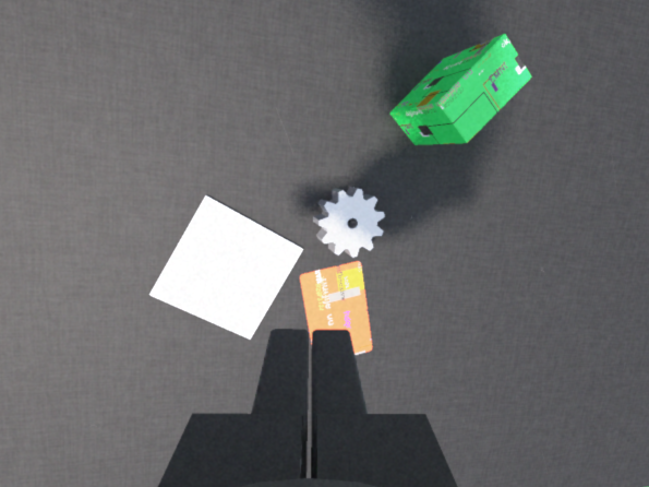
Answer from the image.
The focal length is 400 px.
Relative to the box near (461, 94), how far back does the gear near (357, 225) sit?
Options: 9cm | 6cm
6cm
Need depth of the tile near (226, 269) from the camera.
Options: 9cm | 31cm | 16cm | 5cm
31cm
Is the card near (338, 303) more than 20cm from where the picture was taken?
Options: Yes | No
Yes
the spot at (549, 455) or the spot at (479, 15) nearer to camera
Options: the spot at (549, 455) | the spot at (479, 15)
the spot at (479, 15)
what depth is the spot at (429, 197) at
Options: 35cm | 56cm
35cm
whether the spot at (552, 462) is farther from the viewer than the spot at (480, 146)
Options: No | Yes
Yes
How far off is the spot at (12, 82) from whoever took this picture?
Options: 25cm | 4cm | 7cm | 13cm
25cm
Where along the depth axis is the spot at (429, 63), counting from the camera?
Options: 52cm | 32cm
32cm
